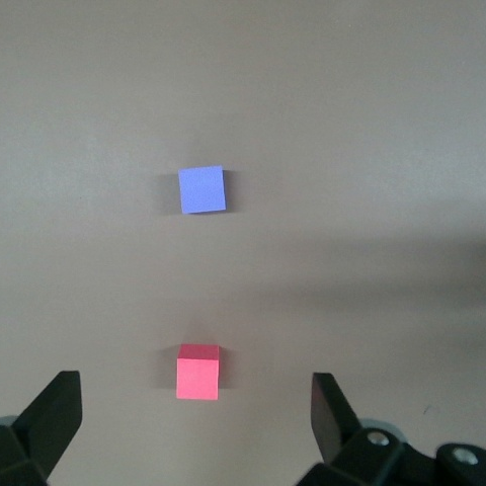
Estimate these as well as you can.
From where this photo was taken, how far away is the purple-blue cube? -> 53.8cm
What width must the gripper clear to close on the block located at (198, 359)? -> 5.9cm
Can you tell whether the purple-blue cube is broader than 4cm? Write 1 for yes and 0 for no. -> 1
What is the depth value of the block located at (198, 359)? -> 56.9cm
